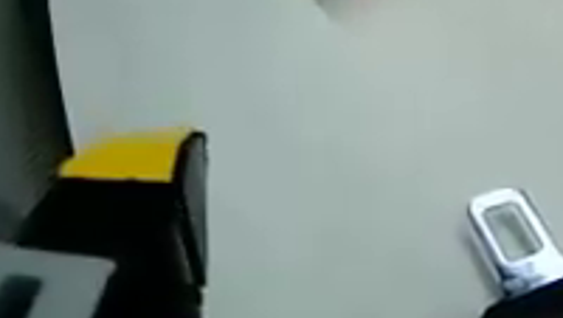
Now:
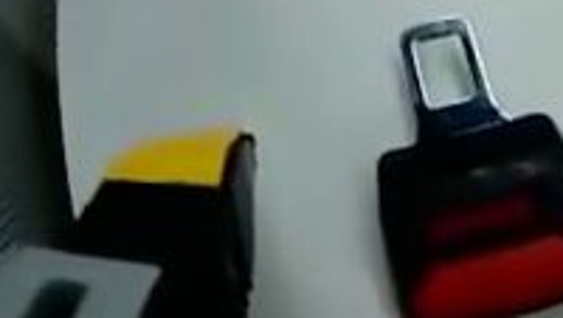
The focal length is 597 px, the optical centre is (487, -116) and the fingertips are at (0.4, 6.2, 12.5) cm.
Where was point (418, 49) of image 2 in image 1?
[483, 217]
